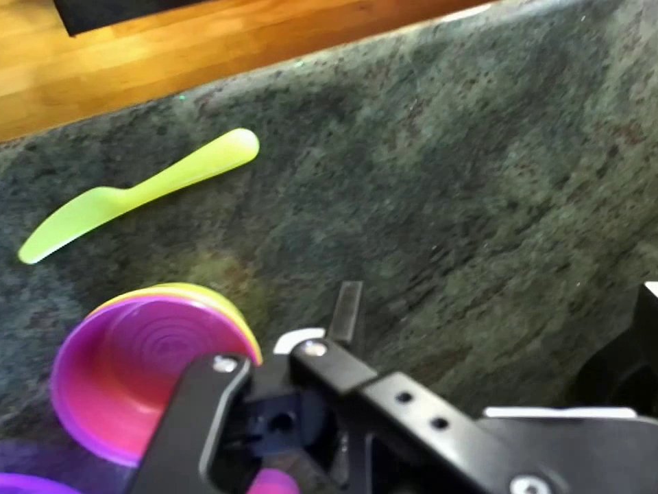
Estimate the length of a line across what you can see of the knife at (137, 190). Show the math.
Real span: about 16.9 cm
Edge pixels: (21, 245), (256, 135)
Span in the image = sqrt((256 - 21)^2 + (245 - 135)^2) = 259 px
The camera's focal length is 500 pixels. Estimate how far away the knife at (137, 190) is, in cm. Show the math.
Distance = focal length * real span / span in the image = 500 * 16.9 / 259 = 32.6 cm
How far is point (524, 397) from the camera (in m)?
0.45
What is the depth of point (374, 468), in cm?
10.0
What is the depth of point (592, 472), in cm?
8.2
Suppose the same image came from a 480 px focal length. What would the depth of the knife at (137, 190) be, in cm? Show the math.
Distance = focal length * real span / span in the image = 480 * 16.9 / 259 = 31.3 cm
